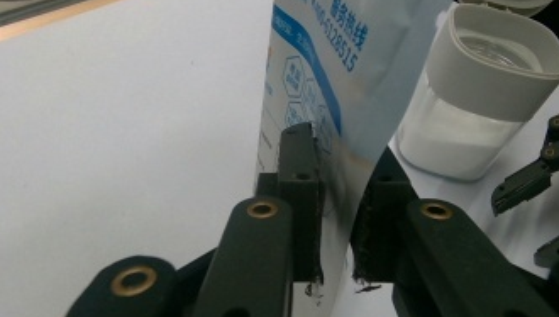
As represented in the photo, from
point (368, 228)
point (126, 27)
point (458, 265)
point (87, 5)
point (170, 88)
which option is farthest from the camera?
point (87, 5)

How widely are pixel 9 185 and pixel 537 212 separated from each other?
36.8 centimetres

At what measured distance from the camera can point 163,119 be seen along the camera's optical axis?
288mm

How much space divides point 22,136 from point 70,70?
77mm

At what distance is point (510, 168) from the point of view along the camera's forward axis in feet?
0.96

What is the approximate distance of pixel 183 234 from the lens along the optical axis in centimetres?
22.8

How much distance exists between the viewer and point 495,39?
0.845 feet

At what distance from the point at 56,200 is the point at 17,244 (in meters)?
0.03

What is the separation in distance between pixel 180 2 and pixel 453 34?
11.70 inches

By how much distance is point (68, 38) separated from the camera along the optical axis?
1.119 feet

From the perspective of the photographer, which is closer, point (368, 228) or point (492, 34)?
point (368, 228)

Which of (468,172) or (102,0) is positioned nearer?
(468,172)

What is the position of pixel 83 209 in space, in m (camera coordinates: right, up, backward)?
(-0.120, -0.031, -0.232)

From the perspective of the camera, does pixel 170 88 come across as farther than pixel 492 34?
Yes

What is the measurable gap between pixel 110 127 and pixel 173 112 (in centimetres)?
4.6

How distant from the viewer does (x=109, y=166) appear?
255mm

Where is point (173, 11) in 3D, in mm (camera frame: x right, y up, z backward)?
(-110, 154, -392)

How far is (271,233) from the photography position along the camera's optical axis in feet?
0.22

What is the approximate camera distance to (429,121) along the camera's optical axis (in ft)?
0.83

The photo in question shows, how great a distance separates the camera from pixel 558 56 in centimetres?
22.3

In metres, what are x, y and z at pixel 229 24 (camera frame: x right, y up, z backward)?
(-0.051, 0.140, -0.387)

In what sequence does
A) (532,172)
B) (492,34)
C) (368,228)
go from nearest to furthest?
(368,228) < (532,172) < (492,34)

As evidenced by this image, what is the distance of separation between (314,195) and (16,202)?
22.5 cm
